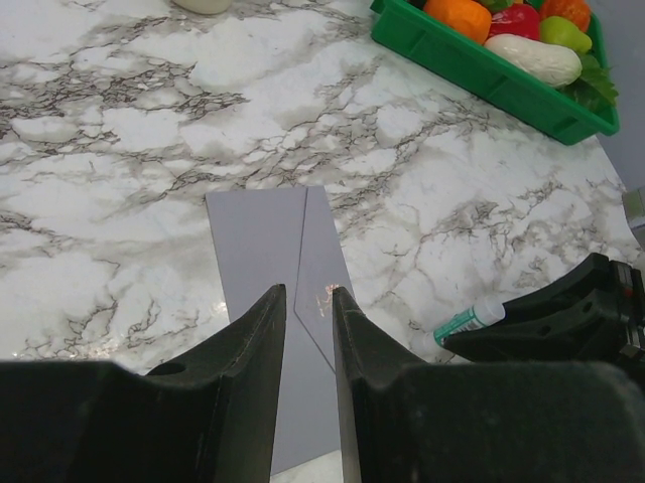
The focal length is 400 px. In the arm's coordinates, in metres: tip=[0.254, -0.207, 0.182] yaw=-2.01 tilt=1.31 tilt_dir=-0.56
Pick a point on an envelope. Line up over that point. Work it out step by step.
Envelope: pixel (274, 235)
Going straight down, the gripper lands at: (225, 354)
Offset right in the picture ≈ 0.032 m
Offset up in the picture ≈ 0.100 m
Picture right, in the arm's axes = (cos(yaw), sin(yaw)) = (cos(-2.01), sin(-2.01)) = (-0.425, -0.905)
Picture up, in the arm's axes = (-sin(yaw), cos(yaw)) = (0.905, -0.425)
Move = offset right × picture right + offset up × picture up = 0.032 × (-0.425, -0.905) + 0.100 × (0.905, -0.425) = (0.077, -0.071) m
Goal = tip + move = (0.254, -0.207) + (0.077, -0.071) = (0.331, -0.278) m
Distance to move = √(0.077² + (-0.071)²) = 0.105 m
Lined up before moving (within 0.02 m)? 0.105 ≥ 0.02, so no
